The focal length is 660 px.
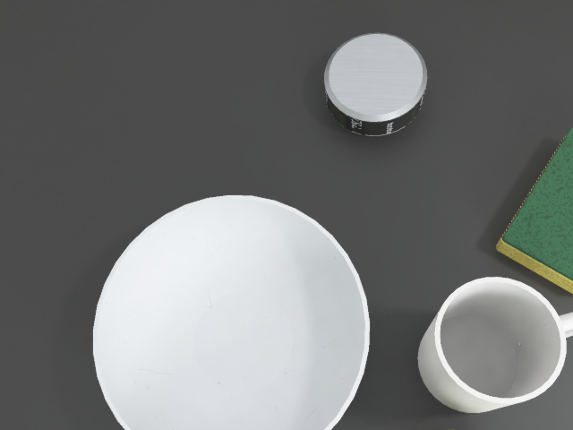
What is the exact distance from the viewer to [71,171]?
0.588 metres

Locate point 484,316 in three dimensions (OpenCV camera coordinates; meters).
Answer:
(0.148, 0.076, 0.500)

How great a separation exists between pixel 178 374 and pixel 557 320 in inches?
10.88

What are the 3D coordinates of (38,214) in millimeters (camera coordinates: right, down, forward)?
(-221, 0, 577)

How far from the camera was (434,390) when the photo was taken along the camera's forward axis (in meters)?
0.473

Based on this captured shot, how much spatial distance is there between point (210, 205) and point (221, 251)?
49mm

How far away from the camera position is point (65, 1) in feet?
2.139

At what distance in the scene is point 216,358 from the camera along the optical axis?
516mm

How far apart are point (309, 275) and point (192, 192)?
0.132m

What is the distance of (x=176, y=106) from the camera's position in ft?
1.966

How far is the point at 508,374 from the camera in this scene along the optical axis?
492 millimetres

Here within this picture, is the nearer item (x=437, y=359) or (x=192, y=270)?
(x=437, y=359)

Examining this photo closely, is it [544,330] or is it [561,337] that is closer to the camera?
[561,337]

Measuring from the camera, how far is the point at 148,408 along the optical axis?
1.567 feet

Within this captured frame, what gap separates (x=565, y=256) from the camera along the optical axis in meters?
0.490

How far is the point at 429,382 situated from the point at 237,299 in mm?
160

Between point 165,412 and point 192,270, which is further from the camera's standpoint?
point 192,270
